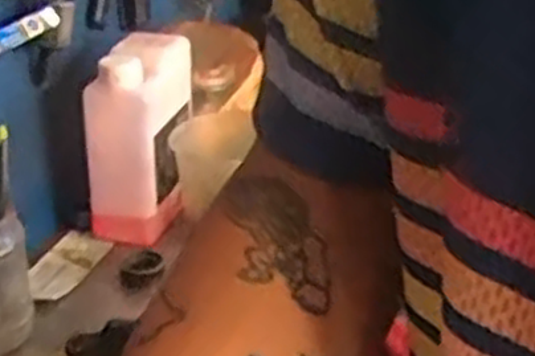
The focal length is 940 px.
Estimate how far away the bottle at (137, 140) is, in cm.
90.1
